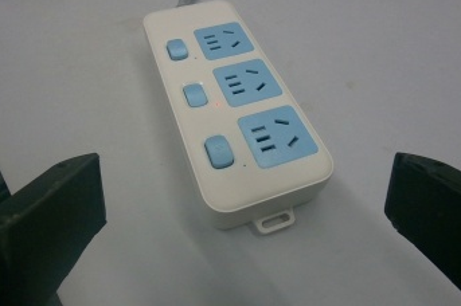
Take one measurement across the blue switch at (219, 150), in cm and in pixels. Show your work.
Physical size ≈ 1.1 cm
Edge pixels: (209, 155), (229, 147)
Apparent size = √((229 - 209)² + (155 - 147)²) = 22 px
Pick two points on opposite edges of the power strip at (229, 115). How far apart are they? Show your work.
Physical size ≈ 6.8 cm
Edge pixels: (180, 132), (291, 96)
Apparent size = √((291 - 180)² + (132 - 96)²) = 117 px
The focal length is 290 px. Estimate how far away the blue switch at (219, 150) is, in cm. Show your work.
Distance from the camera = focal length × physical size / apparent size = 290 × 1.1 / 22 = 14.5 cm
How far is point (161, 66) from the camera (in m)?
0.185
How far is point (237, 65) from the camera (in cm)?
18.5
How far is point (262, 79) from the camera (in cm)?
17.8
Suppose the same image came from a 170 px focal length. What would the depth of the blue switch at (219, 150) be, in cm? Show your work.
Distance from the camera = focal length × physical size / apparent size = 170 × 1.1 / 22 = 8.5 cm
